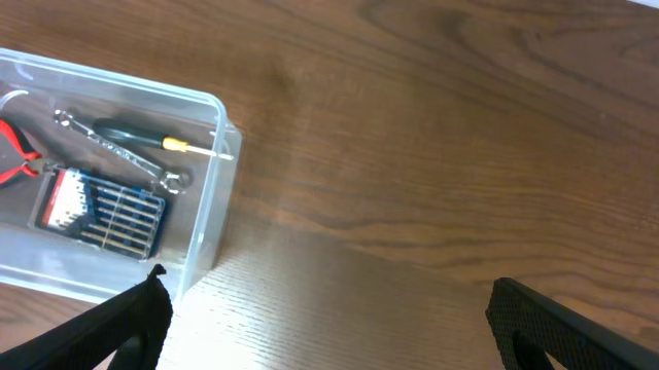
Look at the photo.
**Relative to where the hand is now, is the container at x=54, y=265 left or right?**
left

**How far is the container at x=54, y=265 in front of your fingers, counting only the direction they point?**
about 22.1 centimetres

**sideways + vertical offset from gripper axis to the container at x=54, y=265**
30.3 centimetres to the left, 16.4 centimetres down

